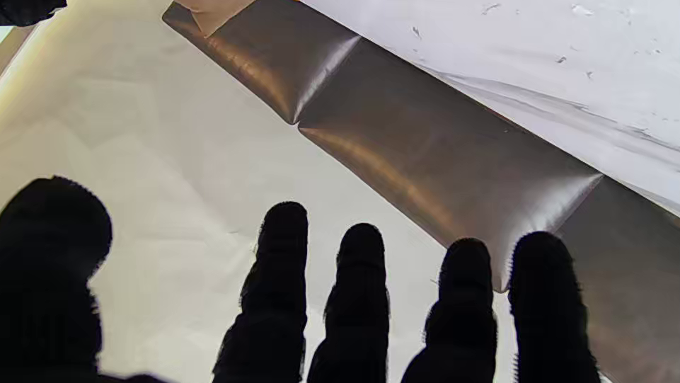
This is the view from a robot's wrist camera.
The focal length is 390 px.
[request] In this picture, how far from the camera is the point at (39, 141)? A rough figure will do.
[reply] 769 mm
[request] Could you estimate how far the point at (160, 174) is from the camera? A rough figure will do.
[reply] 670 mm
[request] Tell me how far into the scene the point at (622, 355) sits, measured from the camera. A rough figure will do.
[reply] 435 mm
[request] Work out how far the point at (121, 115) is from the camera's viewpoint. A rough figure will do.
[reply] 725 mm
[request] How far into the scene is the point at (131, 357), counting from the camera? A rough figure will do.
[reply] 611 mm
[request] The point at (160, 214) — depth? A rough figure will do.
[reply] 651 mm
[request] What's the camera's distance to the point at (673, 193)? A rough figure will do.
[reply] 392 mm
